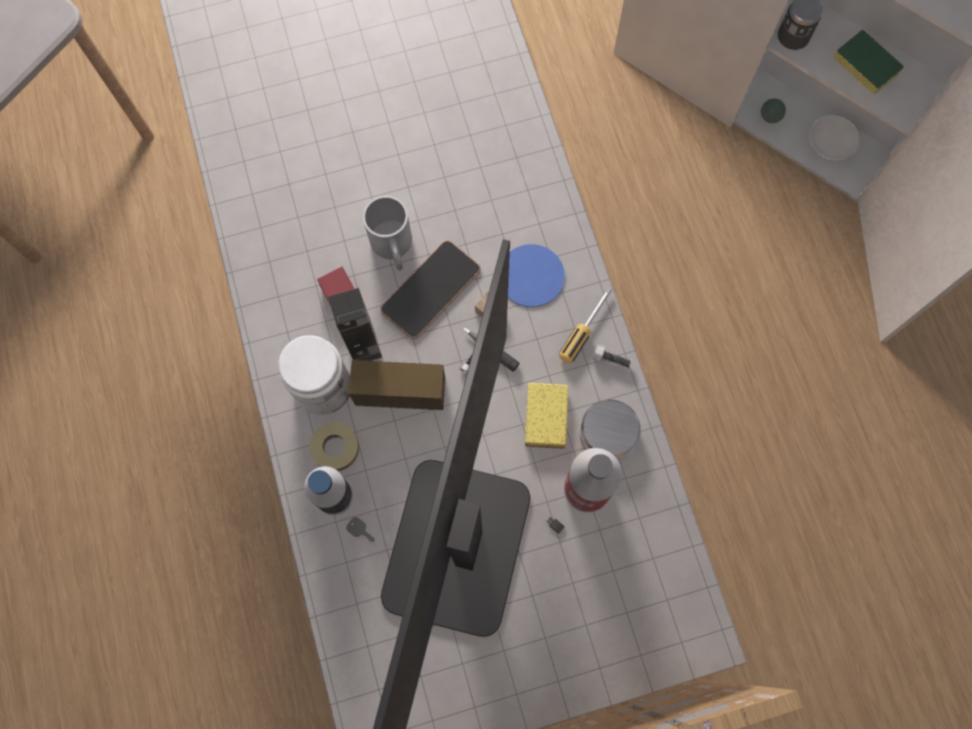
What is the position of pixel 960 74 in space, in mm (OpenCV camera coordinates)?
(848, -517, 1787)

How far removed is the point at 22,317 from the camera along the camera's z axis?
2229mm

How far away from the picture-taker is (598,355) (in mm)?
1450

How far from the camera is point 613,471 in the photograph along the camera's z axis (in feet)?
4.172

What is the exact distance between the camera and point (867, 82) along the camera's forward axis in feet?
6.587

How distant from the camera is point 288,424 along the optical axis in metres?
1.448

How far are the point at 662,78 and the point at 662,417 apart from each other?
815 mm

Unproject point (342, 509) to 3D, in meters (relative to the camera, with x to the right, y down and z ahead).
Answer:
(-0.199, 0.200, 1.385)

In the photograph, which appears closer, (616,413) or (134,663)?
(616,413)

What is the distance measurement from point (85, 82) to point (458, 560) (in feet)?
5.674

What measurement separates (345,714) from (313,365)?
46.9 cm

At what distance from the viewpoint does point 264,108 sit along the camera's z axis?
5.220 feet

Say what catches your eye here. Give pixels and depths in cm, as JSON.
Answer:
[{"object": "key", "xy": [358, 529], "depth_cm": 140.2}, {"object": "can", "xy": [610, 428], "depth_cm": 140.7}]

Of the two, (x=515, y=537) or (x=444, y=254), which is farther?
(x=444, y=254)

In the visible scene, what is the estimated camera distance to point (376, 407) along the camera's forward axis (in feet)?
4.769

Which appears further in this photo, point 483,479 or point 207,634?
point 207,634

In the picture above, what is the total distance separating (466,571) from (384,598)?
0.117 meters

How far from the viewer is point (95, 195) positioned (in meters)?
2.310
